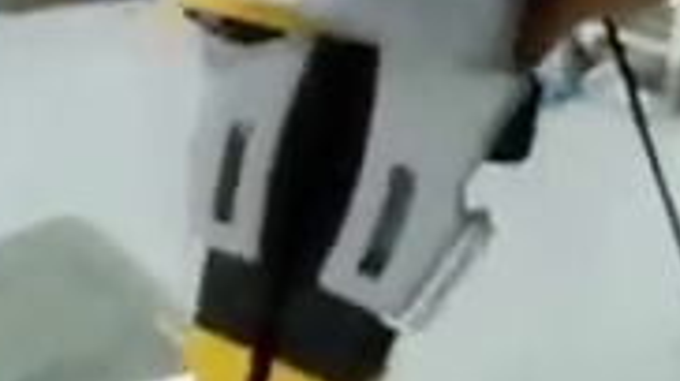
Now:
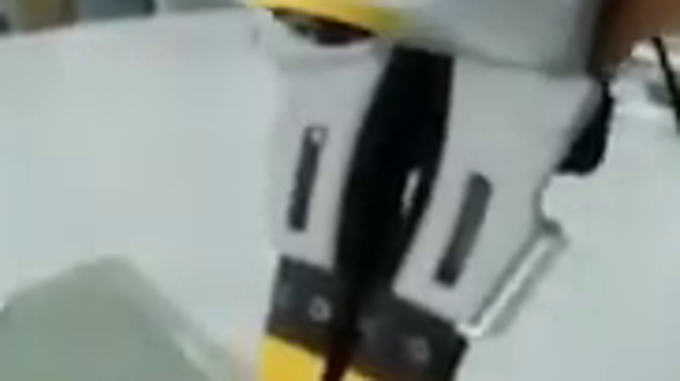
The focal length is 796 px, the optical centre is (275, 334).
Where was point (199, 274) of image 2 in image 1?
[155, 235]
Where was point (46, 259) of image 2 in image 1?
[15, 230]
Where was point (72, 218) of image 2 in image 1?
[43, 191]
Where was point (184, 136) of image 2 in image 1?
[159, 114]
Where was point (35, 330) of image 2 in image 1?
out of view
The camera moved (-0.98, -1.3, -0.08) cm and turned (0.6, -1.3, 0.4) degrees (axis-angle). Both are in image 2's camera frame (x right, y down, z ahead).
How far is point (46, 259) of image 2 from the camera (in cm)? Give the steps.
In image 1: (15, 230)
Lens distortion: too large to triangulate
Depth: about 52.4 cm
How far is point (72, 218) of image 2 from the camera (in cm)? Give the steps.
In image 1: (43, 191)
Lens distortion: too large to triangulate
Depth: about 59.0 cm
